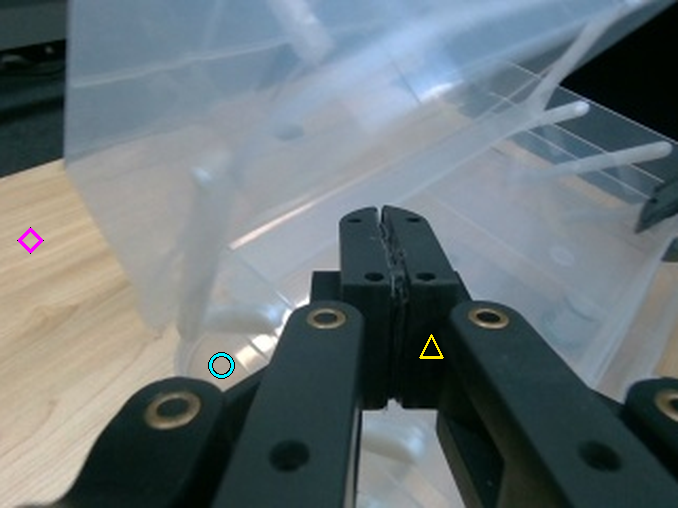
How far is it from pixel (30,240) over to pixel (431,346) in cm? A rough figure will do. About 41 centimeters
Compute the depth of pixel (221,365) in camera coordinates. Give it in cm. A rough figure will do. About 32 centimeters
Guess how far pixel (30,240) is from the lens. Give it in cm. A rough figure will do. About 38 centimeters
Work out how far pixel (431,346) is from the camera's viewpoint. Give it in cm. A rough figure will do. About 9 centimeters
